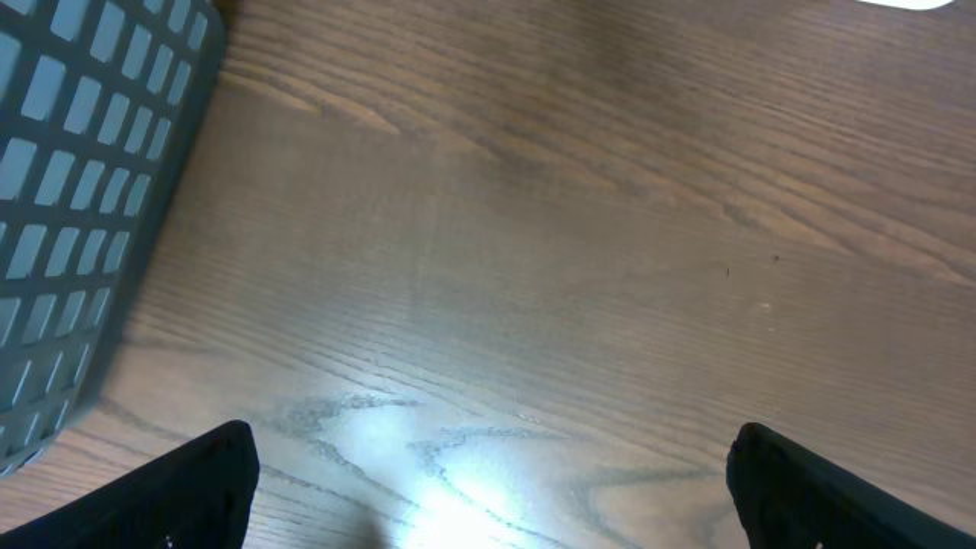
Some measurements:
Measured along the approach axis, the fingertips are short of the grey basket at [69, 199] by 16.3 centimetres.
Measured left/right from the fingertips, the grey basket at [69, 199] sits 20.9 centimetres to the left.
